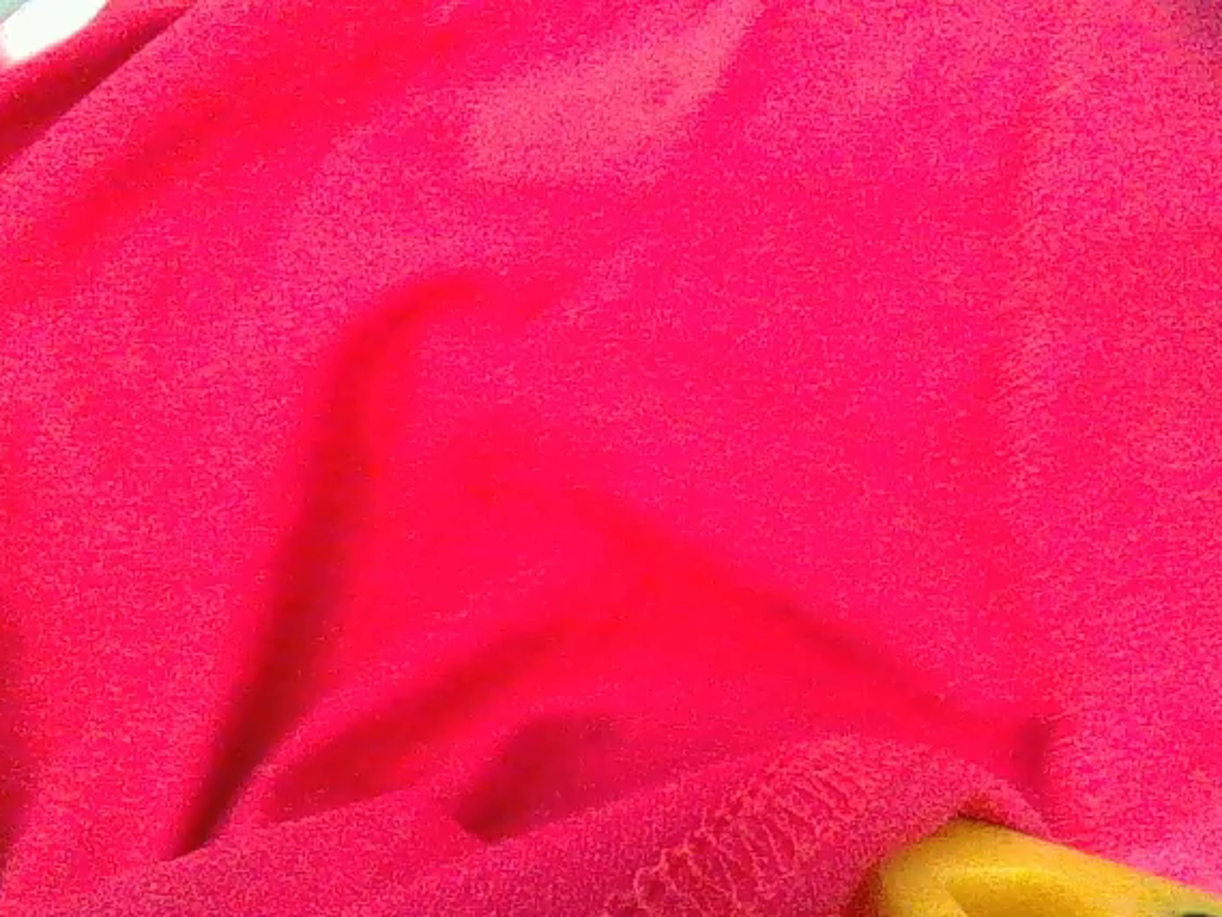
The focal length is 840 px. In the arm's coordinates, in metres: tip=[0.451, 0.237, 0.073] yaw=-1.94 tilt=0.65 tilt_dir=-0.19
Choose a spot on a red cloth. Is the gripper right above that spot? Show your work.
Red cloth: pixel (484, 703)
Spot straight below the gripper: (666, 789)
Error right in the image ≈ -0.031 m
Error up in the image ≈ 0.014 m
Image right, in the arm's axes = (cos(yaw), sin(yaw)) = (cos(-1.94), sin(-1.94)) = (-0.361, -0.933)
Image up, in the arm's axes = (-sin(yaw), cos(yaw)) = (0.933, -0.361)
Move = error right × image right + error up × image up = -0.031 × (-0.361, -0.933) + 0.014 × (0.933, -0.361) = (0.024, 0.024) m
New position = tip + move = (0.451, 0.237) + (0.024, 0.024) = (0.475, 0.261) m
Distance to move = √(0.024² + 0.024²) = 0.034 m
Lined up (within 0.02 m)? 0.034 ≥ 0.02, so no
